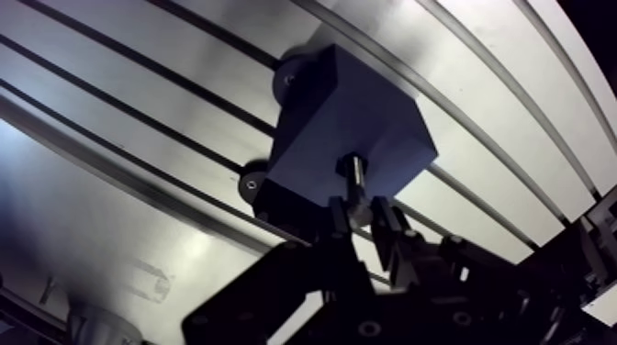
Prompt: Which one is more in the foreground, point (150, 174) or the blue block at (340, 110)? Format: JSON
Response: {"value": "blue block at (340, 110)"}

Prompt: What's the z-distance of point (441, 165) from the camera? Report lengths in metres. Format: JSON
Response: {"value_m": 0.282}

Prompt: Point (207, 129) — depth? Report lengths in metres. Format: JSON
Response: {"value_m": 0.279}

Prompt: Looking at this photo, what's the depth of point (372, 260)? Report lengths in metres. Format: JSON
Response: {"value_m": 0.372}

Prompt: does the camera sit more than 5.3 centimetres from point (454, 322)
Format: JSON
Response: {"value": true}

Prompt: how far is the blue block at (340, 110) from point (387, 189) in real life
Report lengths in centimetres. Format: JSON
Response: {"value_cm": 6.2}

